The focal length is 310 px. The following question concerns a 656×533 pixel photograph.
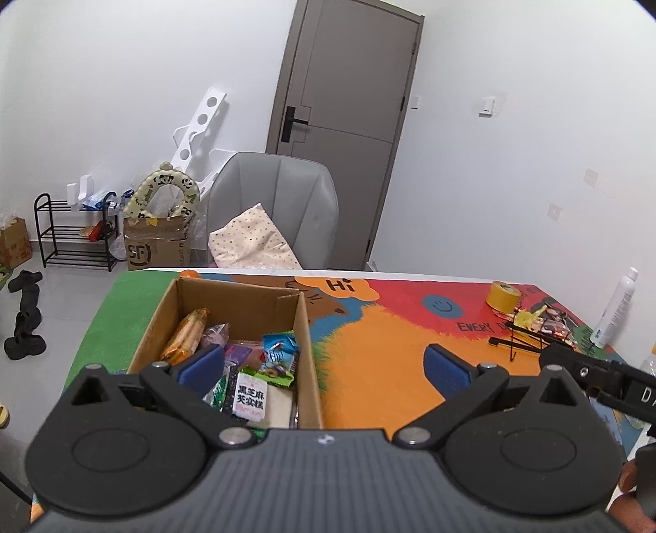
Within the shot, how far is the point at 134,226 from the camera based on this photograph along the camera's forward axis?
144.3cm

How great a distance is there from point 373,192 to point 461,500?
2158mm

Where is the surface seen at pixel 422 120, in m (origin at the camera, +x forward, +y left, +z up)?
(1.650, -0.593, 0.948)

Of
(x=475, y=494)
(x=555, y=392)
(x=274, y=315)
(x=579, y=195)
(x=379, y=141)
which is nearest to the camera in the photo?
(x=475, y=494)

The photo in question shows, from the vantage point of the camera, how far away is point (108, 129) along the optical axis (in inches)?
54.84

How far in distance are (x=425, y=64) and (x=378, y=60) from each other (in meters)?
0.314

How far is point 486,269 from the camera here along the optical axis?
3.855 feet

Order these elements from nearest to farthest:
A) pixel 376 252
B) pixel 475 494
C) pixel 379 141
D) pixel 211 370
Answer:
pixel 475 494 < pixel 211 370 < pixel 379 141 < pixel 376 252

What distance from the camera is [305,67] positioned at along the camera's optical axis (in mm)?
1567

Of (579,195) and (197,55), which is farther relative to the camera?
(197,55)

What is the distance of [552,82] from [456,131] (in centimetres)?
64.7

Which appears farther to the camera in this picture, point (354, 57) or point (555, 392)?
point (354, 57)

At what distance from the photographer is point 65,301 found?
1.301 metres

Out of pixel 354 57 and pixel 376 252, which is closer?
pixel 354 57

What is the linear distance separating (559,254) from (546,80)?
2.234ft

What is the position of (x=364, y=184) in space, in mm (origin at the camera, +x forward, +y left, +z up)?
(2039, -268, 617)

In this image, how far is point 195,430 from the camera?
6.1 centimetres

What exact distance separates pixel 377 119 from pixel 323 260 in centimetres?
129.3

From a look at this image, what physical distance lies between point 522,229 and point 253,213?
1.004m

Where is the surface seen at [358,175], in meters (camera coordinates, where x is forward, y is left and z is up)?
(1.999, -0.220, 0.669)

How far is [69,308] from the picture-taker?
126.9 centimetres

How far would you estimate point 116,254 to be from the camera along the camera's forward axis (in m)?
1.681

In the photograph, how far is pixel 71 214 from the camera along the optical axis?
1.546 metres
